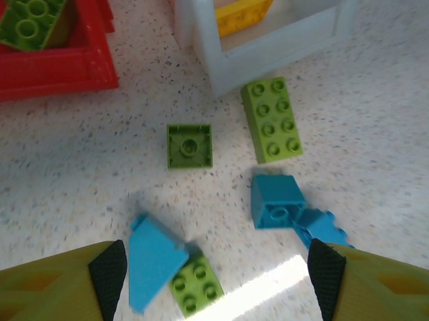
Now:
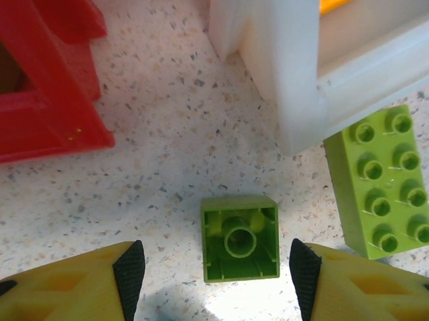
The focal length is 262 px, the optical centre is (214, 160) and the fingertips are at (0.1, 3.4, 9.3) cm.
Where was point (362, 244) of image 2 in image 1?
[263, 154]
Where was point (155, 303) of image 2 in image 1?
[135, 199]
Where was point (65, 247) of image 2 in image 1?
[77, 159]
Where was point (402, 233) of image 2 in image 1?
[283, 146]
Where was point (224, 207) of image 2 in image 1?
[180, 125]
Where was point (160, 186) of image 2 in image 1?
[142, 123]
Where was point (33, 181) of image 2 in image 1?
[60, 116]
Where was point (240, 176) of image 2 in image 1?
[192, 119]
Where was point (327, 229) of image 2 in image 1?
[246, 154]
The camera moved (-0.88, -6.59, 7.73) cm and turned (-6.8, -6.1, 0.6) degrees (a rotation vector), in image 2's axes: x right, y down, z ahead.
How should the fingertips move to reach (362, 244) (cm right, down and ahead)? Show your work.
Match in image 1: (263, 154)
Lens distortion: small
With the camera's turn undone = (263, 154) rotated by (6.8, 6.1, -0.6) degrees = (293, 121)
Parallax in y = 121 - 244 = -123 px
Pixels from centre = 121 - 160 = -39 px
Depth = (focal length * move down - pixels from centre * move ahead) / parallax = (262 * (-6.59) - (-39) * 7.73) / (-123) = (-1726.58 - (-301.47)) / (-123) = -1425.11 / (-123) = 11.6 cm
Right of the camera ~ 6.7 cm
Down from the camera ~ 3.8 cm
Offset = (right, down, depth) - fingertips = (6.7, 3.8, 11.6) - (0.1, 3.4, 9.3) = (6.6, 0.4, 2.3) cm
Would closing now pinch that exact spot? no
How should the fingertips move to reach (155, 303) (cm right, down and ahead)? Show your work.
Match in image 1: (135, 199)
Lens distortion: small
With the camera's turn undone = (135, 199) rotated by (6.8, 6.1, -0.6) degrees = (166, 168)
Parallax in y = 168 - 303 = -135 px
Pixels from centre = 168 - 160 = 8 px
Depth = (focal length * move down - pixels from centre * move ahead) / parallax = (262 * (-6.59) - 8 * 7.73) / (-135) = (-1726.58 - 61.84) / (-135) = -1788.42 / (-135) = 13.2 cm
Right of the camera = (x - centre x) * depth / focal length = (155 - 214) * 13.2 / 262 = -3.0 cm
Down from the camera = (y - centre y) * depth / focal length = (303 - 160) * 13.2 / 262 = 7.2 cm
Offset = (right, down, depth) - fingertips = (-3.0, 7.2, 13.2) - (0.1, 3.4, 9.3) = (-3.1, 3.8, 3.9) cm
Would closing now pinch that exact spot? no
